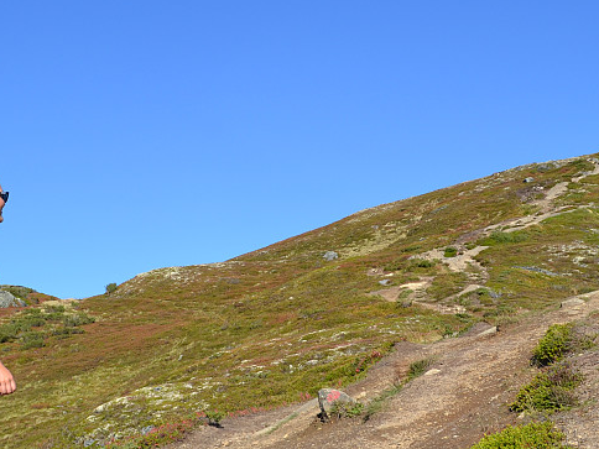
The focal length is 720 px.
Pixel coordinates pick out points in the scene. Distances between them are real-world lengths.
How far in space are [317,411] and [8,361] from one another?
1334 inches

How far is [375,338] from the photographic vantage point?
26.5 metres

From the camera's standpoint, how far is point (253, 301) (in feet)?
167

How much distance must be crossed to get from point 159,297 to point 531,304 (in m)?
39.8

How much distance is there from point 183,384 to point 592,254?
2621 centimetres

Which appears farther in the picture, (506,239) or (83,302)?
(83,302)

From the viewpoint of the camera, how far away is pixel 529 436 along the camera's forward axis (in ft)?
26.1

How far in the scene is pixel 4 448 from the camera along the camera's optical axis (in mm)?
24076

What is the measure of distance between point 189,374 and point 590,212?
34.9 m

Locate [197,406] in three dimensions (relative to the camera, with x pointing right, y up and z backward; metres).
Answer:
(-3.12, -5.56, -21.32)

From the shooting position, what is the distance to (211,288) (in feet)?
208

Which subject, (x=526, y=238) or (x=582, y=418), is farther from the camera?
(x=526, y=238)

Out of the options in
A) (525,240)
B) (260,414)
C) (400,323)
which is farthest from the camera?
(525,240)

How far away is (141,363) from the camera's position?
38.2 meters

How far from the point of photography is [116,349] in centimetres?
4313

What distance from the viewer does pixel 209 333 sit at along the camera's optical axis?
4096cm

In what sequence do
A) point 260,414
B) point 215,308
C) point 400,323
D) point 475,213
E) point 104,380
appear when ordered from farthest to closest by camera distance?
point 475,213 > point 215,308 > point 104,380 > point 400,323 > point 260,414

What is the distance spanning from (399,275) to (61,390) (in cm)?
2012

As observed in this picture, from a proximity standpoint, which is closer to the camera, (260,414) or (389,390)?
(389,390)

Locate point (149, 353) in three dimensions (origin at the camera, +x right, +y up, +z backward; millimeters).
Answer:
(-8725, -7482, -40609)

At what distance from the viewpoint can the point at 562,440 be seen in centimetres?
795

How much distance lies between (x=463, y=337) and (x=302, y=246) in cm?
5838

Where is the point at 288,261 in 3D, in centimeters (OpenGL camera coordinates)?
(-111, -379, -7095)
